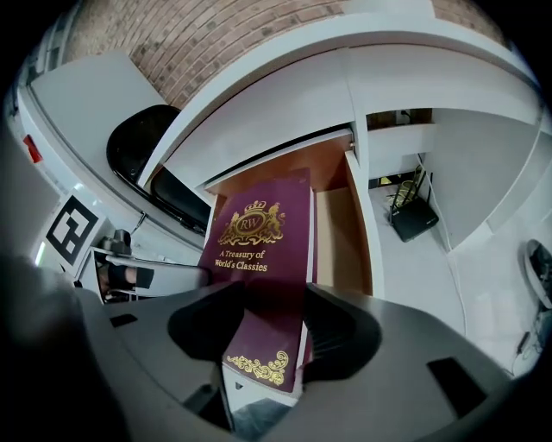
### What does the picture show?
A gripper holds a maroon book with gold decoration at an open drawer in a white desk.

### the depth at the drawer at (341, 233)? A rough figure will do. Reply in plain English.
Close to 218 mm.

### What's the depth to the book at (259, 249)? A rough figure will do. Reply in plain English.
I'd say 117 mm.

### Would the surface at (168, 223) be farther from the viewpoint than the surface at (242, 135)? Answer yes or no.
yes

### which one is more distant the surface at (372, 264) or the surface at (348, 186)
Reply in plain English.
Looks like the surface at (348, 186).

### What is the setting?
It is an indoor space with white furniture and a pale, shiny floor.

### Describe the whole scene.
A gripper with dark fingertips holds a maroon book with gold lettering over an open wooden drawer in a white desk. A black chair and a black-and-white square marker are on the left, and a black device with cables sits on the right. A brick-patterned surface is visible at the top.

